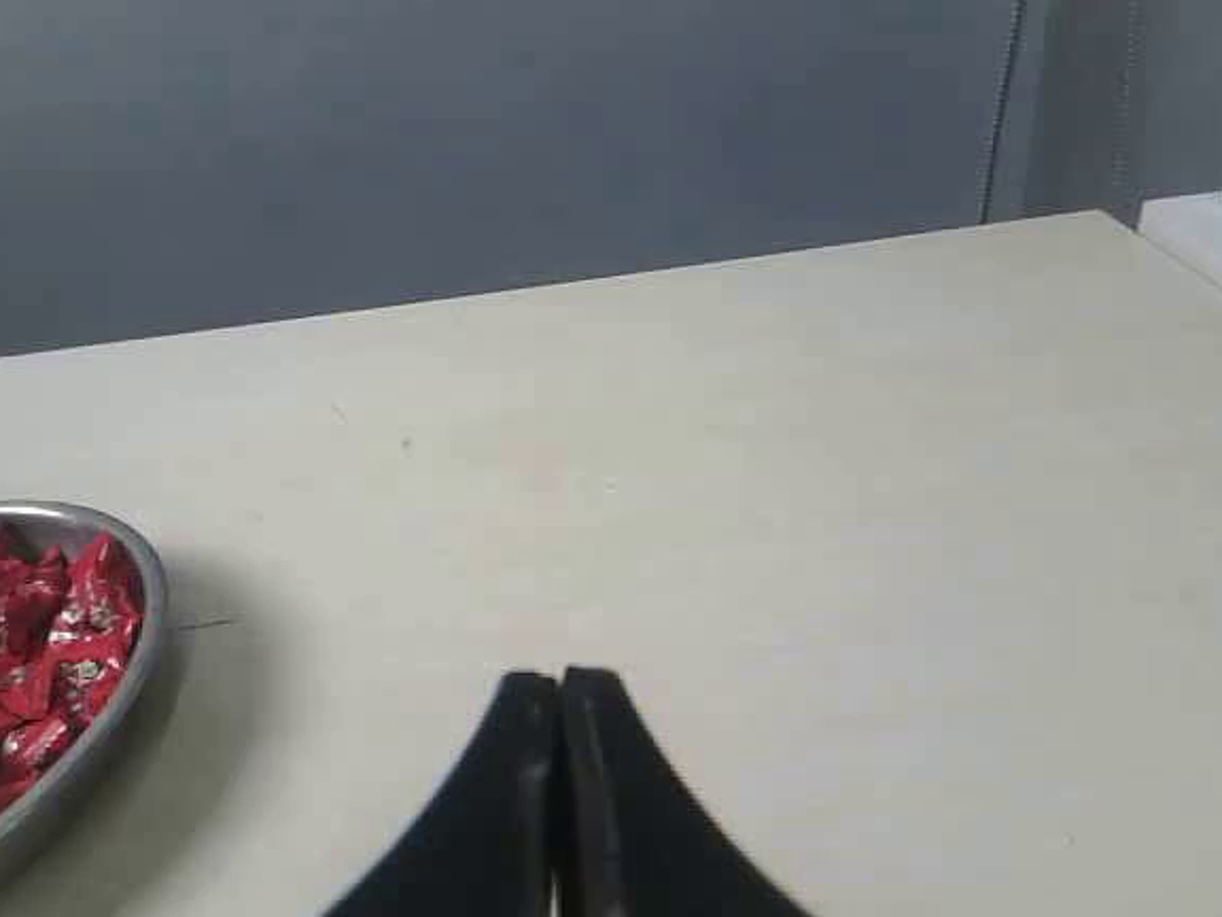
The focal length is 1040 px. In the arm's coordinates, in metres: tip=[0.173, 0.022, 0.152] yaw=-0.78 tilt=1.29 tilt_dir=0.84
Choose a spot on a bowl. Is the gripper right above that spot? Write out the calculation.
Bowl: at (128, 686)
Going straight down, the gripper lands: below the image
Error right in the image ≈ -0.162 m
Error up in the image ≈ 0.156 m
Image right, in the arm's axes = (cos(yaw), sin(yaw)) = (cos(-0.78), sin(-0.78)) = (0.711, -0.703)
Image up, in the arm's axes = (-sin(yaw), cos(yaw)) = (0.703, 0.711)
Move = error right × image right + error up × image up = -0.162 × (0.711, -0.703) + 0.156 × (0.703, 0.711) = (-0.006, 0.225) m
Goal = tip + move = (0.173, 0.022) + (-0.006, 0.225) = (0.167, 0.247) m
Length of the move = √((-0.006)² + 0.225²) = 0.225 m
Lined up (within 0.02 m)? 0.225 ≥ 0.02, so no
